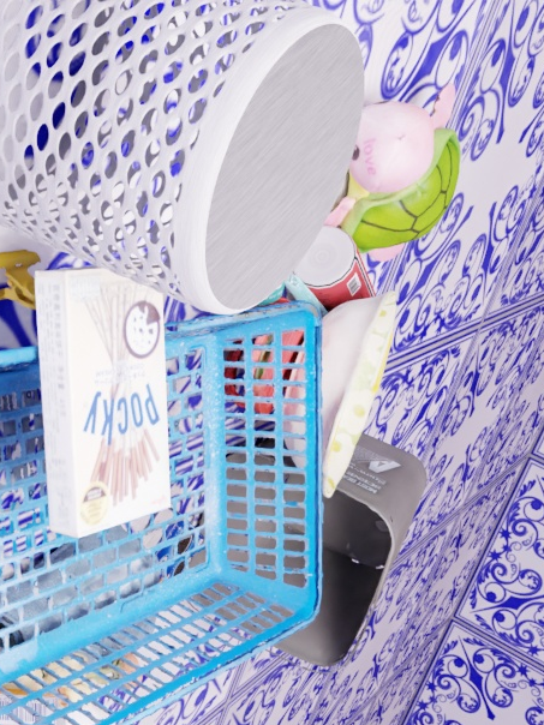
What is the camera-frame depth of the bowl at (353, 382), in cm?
97.8
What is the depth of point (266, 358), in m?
0.953
